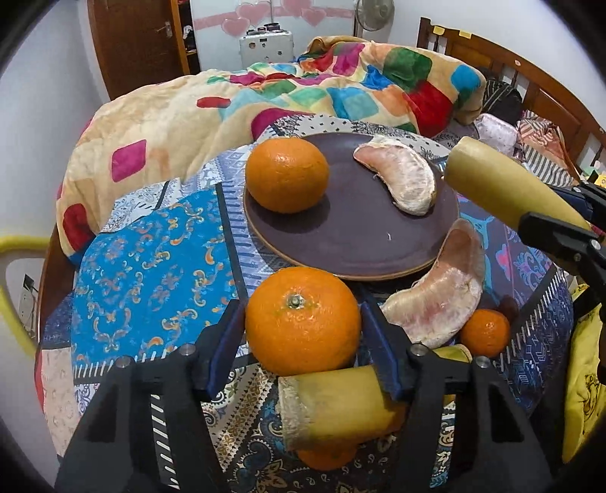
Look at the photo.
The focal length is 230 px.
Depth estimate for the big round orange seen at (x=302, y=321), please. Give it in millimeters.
100 mm.
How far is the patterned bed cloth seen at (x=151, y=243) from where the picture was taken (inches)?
7.5 in.
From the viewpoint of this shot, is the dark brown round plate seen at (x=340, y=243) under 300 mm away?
Yes.
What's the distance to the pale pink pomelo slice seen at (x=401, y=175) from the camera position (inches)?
7.8 in.
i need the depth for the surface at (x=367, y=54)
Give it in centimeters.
55.1 cm.
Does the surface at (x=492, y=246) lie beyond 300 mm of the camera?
No.
